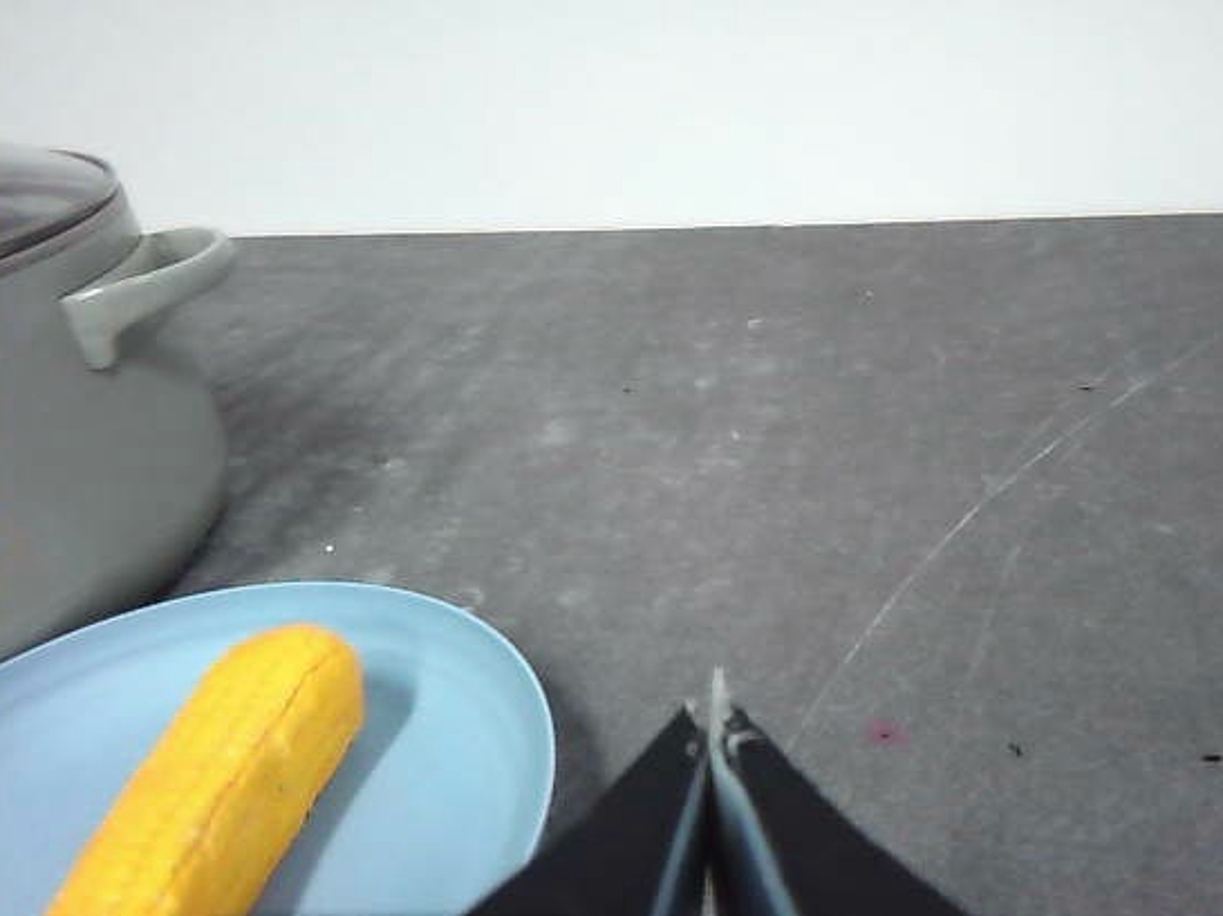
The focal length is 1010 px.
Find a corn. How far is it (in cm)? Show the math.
Location: (189, 845)
Edge pixels: (111, 811), (251, 904)
Size in the image = √((251 − 111)² + (904 − 811)²) = 168 px
Physical size ≈ 3.9 cm
Distance = focal length × physical size / size in the image = 1010 × 3.9 / 168 = 23.4 cm
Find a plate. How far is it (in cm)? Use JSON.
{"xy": [428, 816], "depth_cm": 27.9}
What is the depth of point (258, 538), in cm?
41.8
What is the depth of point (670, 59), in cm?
69.4
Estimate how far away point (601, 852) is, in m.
0.089
